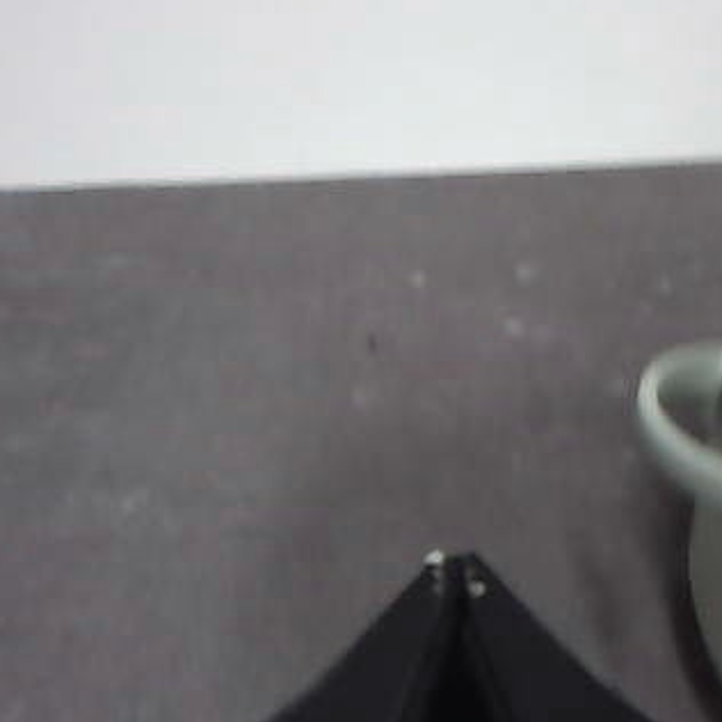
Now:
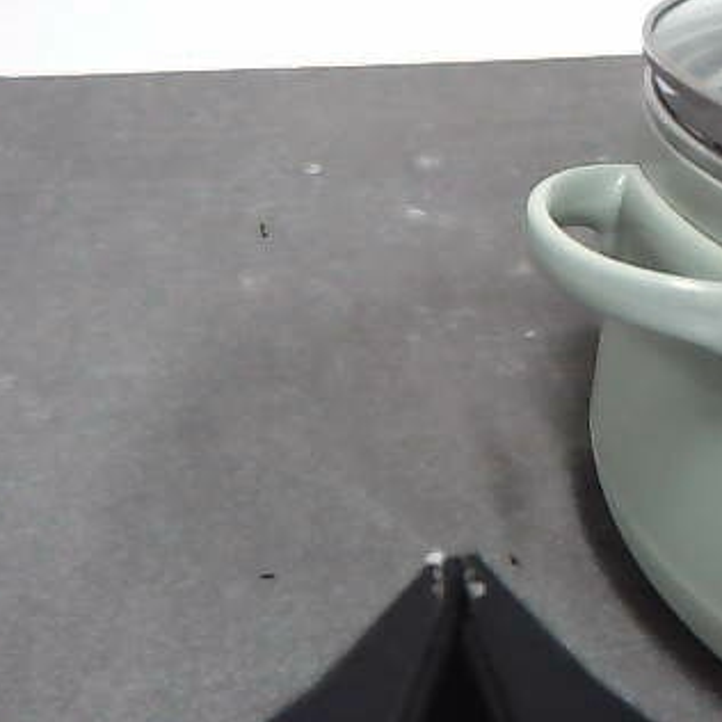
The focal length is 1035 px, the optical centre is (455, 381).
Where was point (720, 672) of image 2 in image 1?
out of view
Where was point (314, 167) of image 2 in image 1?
[419, 279]
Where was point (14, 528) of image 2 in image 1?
[153, 644]
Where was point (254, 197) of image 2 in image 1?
[364, 309]
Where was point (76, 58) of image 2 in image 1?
[199, 165]
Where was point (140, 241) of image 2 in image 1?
[260, 353]
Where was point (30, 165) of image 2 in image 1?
[159, 274]
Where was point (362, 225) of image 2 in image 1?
[464, 339]
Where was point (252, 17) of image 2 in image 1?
[362, 127]
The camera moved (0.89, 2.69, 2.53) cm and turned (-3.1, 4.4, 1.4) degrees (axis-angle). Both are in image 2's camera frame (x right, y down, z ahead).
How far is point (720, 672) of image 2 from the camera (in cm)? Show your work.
In image 1: out of view, so can't triangulate
Depth ≈ 27.4 cm
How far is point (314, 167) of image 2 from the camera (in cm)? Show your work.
In image 1: (419, 279)
Lens distortion: small
Without the rotation = (419, 279) rotated by (3.1, -4.4, -1.4) degrees = (335, 223)
Shift in y = 223 - 167 = 56 px
Pixels from centre = 223 - 381 = -158 px
Depth = (focal length · move down - pixels from centre · move ahead) / shift = (1035 · 2.69 - (-158) · 2.53) / 56 = (2784.15 - (-399.74)) / 56 = 3183.89 / 56 = 56.9 cm
